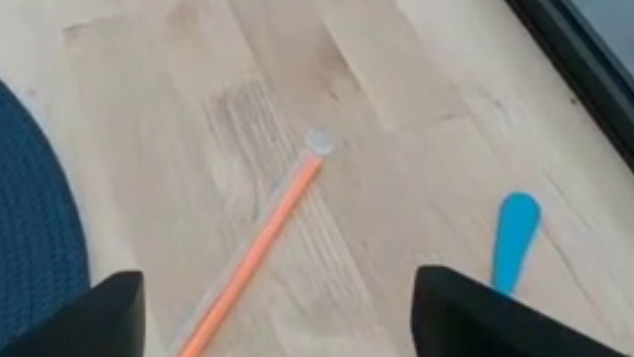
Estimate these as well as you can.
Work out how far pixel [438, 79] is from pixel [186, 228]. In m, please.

0.16 meters

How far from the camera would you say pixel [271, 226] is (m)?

0.35 meters

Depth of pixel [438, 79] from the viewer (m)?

0.41 meters

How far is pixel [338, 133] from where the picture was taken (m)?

0.38 meters

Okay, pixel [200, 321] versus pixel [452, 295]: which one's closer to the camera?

pixel [452, 295]

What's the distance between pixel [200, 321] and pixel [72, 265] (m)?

0.06 meters

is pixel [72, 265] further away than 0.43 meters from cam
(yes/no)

no

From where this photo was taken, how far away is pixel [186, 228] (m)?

0.34 meters

